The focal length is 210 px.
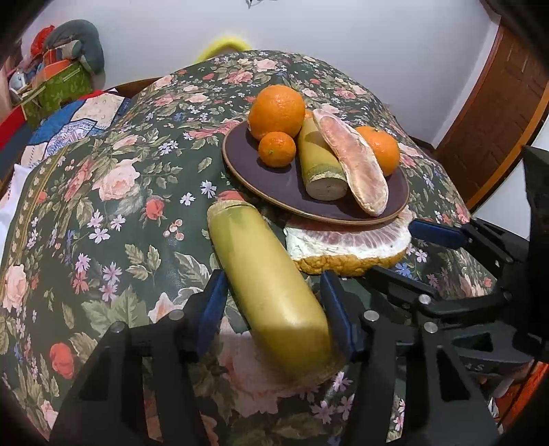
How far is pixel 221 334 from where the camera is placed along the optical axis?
10.1 cm

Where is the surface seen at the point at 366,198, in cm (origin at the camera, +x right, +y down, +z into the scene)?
(6.4, -1.6, 13.8)

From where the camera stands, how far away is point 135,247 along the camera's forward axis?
113 millimetres

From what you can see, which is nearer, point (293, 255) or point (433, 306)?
point (433, 306)

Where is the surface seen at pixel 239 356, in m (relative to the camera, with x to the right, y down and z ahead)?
(-0.019, 0.072, 0.095)

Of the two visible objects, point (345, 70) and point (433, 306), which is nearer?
point (433, 306)

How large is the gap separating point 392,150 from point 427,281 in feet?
0.417

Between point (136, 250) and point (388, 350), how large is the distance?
14.2cm

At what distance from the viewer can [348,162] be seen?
0.152 meters

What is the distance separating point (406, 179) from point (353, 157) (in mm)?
86

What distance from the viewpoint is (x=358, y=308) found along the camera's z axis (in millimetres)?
80

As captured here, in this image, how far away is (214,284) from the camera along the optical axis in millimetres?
99

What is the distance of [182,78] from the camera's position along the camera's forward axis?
0.387m

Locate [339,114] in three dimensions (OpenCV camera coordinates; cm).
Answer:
(11.8, -19.5, 33.9)

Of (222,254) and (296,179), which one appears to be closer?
(222,254)

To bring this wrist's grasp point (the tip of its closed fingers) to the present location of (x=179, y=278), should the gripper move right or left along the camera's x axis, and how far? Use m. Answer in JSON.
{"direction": "left", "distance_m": 0.056}

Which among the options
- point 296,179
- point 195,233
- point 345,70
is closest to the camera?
point 195,233

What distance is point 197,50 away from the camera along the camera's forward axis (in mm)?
888

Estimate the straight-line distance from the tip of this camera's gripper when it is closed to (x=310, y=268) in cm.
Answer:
2.3

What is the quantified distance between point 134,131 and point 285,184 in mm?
186

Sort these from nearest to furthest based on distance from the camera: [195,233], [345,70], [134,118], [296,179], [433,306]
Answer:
[433,306], [195,233], [296,179], [134,118], [345,70]

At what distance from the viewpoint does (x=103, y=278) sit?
0.298 ft

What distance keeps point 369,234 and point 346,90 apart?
0.456m

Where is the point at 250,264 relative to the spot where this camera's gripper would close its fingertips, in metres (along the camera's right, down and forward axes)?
(-0.012, -0.013, -0.028)

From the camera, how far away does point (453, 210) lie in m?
0.235

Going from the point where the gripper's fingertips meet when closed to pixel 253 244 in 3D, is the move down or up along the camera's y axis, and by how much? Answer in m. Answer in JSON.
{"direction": "up", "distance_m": 0.023}

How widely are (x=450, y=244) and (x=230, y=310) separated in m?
0.175
